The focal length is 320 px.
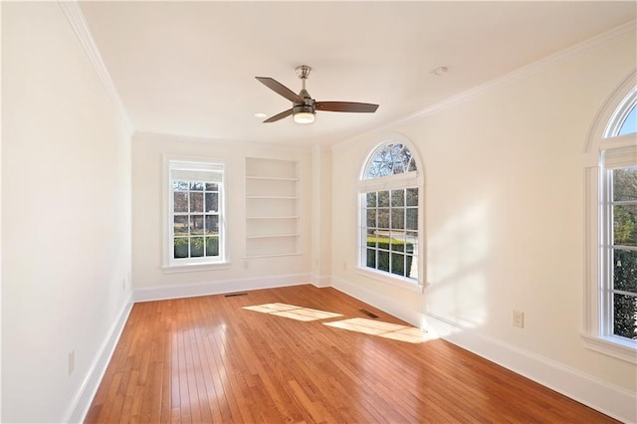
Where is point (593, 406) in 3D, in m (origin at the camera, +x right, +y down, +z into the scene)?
(1.88, 1.33, 2.16)

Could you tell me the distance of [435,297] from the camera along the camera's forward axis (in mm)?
3486

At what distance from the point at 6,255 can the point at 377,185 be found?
389 cm

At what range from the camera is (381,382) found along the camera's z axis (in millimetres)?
2492

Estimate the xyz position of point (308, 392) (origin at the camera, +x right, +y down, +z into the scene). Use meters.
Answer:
(-0.08, 1.34, 2.35)

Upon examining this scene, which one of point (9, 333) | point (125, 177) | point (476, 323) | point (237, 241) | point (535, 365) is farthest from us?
point (237, 241)

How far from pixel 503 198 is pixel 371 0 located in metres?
2.00

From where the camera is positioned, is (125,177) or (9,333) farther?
(125,177)

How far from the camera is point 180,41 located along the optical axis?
2.14 metres

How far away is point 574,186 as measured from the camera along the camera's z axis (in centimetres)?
230

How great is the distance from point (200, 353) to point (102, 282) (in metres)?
1.08

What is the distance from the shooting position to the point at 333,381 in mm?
2500

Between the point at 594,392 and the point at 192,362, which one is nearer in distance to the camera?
the point at 594,392

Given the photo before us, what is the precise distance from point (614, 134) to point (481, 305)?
170cm

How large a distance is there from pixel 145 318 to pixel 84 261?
217 centimetres

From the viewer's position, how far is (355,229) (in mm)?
4945

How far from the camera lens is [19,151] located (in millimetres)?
1273

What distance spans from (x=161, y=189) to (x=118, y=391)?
3.12m

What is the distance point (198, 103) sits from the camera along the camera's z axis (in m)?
3.34

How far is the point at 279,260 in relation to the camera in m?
5.67

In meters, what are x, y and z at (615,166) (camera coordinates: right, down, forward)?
(1.99, -0.30, 2.12)

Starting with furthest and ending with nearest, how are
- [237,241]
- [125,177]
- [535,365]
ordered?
[237,241], [125,177], [535,365]

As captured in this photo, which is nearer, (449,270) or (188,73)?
(188,73)
